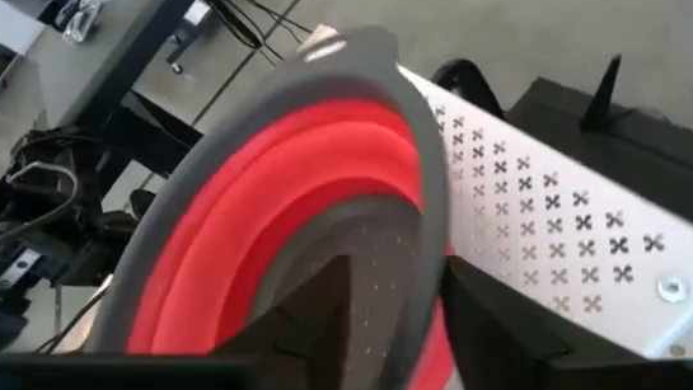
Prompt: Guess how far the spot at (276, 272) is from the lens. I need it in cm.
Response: 22.0 cm

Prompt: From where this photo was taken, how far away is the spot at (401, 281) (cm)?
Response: 16.8 cm

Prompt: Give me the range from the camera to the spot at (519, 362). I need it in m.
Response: 0.063 m

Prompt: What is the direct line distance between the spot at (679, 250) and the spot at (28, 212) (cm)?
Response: 55.4 cm

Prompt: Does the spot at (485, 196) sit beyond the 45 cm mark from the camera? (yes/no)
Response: No

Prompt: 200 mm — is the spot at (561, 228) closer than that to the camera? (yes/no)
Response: Yes

